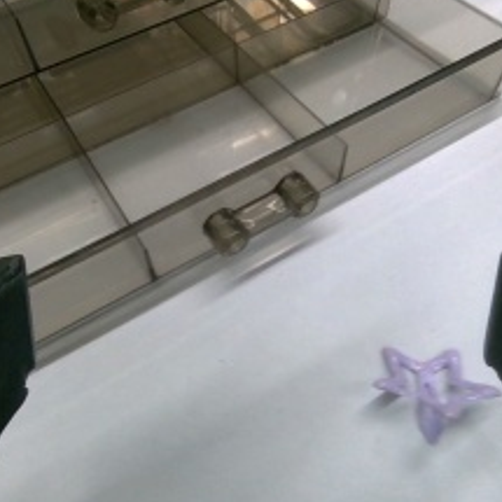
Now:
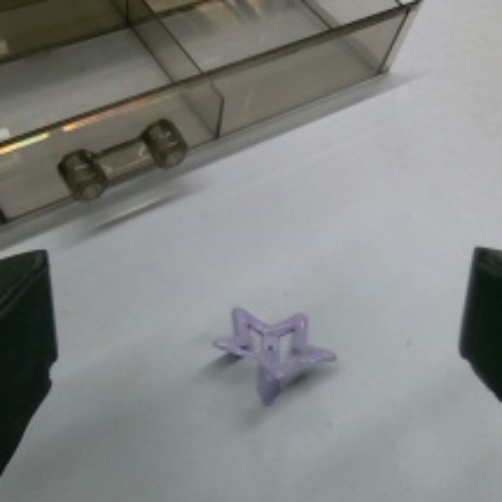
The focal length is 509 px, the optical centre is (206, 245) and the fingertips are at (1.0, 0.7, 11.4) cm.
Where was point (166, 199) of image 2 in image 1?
[301, 245]
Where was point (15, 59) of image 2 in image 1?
[140, 128]
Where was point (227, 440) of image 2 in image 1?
[397, 480]
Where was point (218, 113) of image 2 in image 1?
[341, 159]
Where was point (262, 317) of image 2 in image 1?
[413, 355]
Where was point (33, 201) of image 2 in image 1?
[179, 258]
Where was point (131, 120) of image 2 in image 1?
[265, 176]
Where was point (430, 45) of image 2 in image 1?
out of view
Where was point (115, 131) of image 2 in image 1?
[251, 188]
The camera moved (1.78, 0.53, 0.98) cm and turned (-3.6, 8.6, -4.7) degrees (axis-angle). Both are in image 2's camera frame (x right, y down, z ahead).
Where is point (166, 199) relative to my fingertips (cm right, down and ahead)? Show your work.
In image 1: (301, 245)
Lens distortion: small
Corrected for the turn = (301, 245) rotated by (3.6, -8.6, 4.7) degrees = (225, 218)
Disparity in x = 225 − 166 = 59 px
Pixels from centre = 225 − 206 = 19 px
Depth = (focal length × move right − pixels from centre × move ahead) ÷ disparity = (509 × 1.78 − 19 × 0.98) ÷ 59 = (906.02 − 18.62) ÷ 59 = 887.4 ÷ 59 = 15.0 cm
Right of the camera = (x − centre x) × depth ÷ focal length = (166 − 206) × 15.0 ÷ 509 = -1.2 cm
Down from the camera = (y − centre y) × depth ÷ focal length = (199 − 245) × 15.0 ÷ 509 = -1.4 cm
From the fingertips = (right, down, depth) − fingertips = (-1.2, -1.4, 15.0) − (1.0, 0.7, 11.4) = (-2.2, -2.1, 3.6) cm
If I closed now, would that point be between the fingertips? no
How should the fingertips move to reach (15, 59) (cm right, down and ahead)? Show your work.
In image 1: (140, 128)
Lens distortion: small
Corrected for the turn = (140, 128) rotated by (3.6, -8.6, 4.7) degrees = (70, 81)
Disparity in x = 70 − 15 = 55 px
Pixels from centre = 70 − 206 = -136 px
Depth = (focal length × move right − pixels from centre × move ahead) ÷ disparity = (509 × 1.78 − (-136) × 0.98) ÷ 55 = (906.02 − (-133.28)) ÷ 55 = 1039.3 ÷ 55 = 18.9 cm
Right of the camera = (x − centre x) × depth ÷ focal length = (15 − 206) × 18.9 ÷ 509 = -7.1 cm
Down from the camera = (y − centre y) × depth ÷ focal length = (59 − 245) × 18.9 ÷ 509 = -6.9 cm
From the fingertips = (right, down, depth) − fingertips = (-7.1, -6.9, 18.9) − (1.0, 0.7, 11.4) = (-8.1, -7.6, 7.5) cm
If I closed now, would that point be between the fingertips? no
